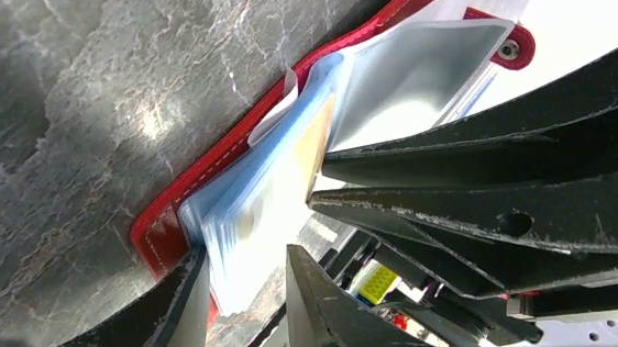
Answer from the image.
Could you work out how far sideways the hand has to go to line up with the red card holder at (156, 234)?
I'd say 24 mm to the left.

